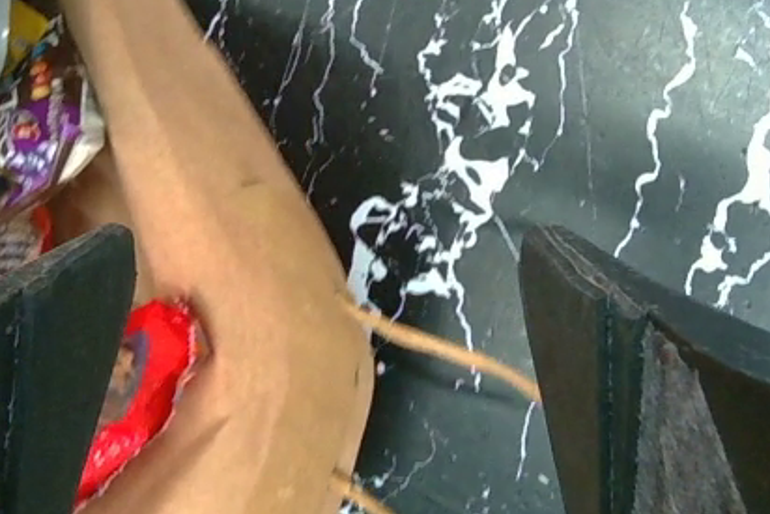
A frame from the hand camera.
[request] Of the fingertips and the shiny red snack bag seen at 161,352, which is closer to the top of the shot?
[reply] the fingertips
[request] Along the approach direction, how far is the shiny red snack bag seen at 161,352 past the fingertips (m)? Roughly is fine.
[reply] 0.05
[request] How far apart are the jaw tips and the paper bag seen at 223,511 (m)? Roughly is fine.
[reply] 0.19
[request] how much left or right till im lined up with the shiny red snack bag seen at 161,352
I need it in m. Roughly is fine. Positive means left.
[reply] 0.08
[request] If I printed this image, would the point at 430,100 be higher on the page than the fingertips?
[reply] yes
